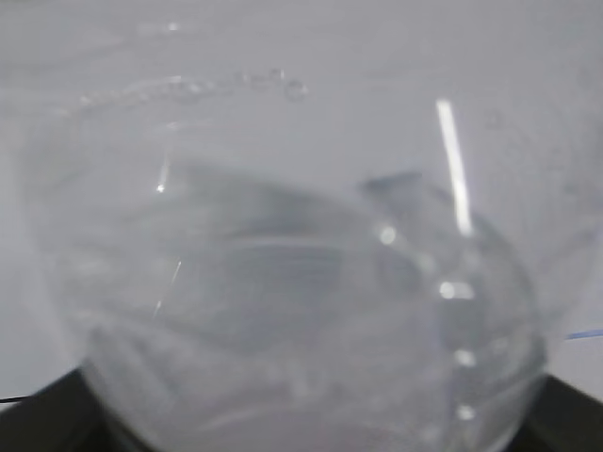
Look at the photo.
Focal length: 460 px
Checking: how far is the point at <39, 249> from my camera right now?
45.0cm

Calculate the distance from the point at <39, 249> to the point at <10, 124>.
14.2cm

what is distance of the point at <30, 305> to the camera
43.5cm

What's the camera depth reading for the point at <22, 225>?
45.7cm

If I'm looking through this camera, how far away is the point at <68, 70>?
48.4cm

Under 30cm from the camera, the point at <373, 84>? Return a boolean.
False

Quick one: depth of the point at <10, 124>?
48.7cm

